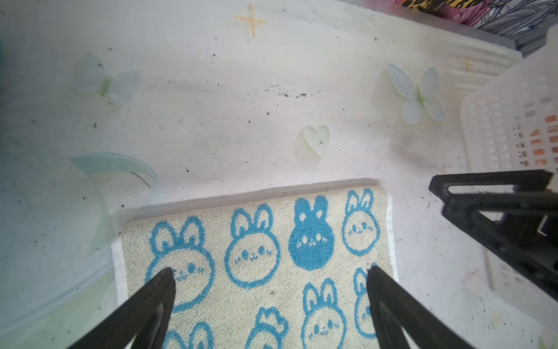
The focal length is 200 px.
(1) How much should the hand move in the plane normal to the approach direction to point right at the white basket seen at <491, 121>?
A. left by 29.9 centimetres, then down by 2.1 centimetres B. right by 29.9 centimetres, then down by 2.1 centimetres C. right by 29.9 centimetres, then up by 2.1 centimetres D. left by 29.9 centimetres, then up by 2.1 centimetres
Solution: C.
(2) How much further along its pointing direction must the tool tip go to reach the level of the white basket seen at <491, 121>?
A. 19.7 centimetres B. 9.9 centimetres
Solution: A.
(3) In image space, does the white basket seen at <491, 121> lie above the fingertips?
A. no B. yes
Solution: B.
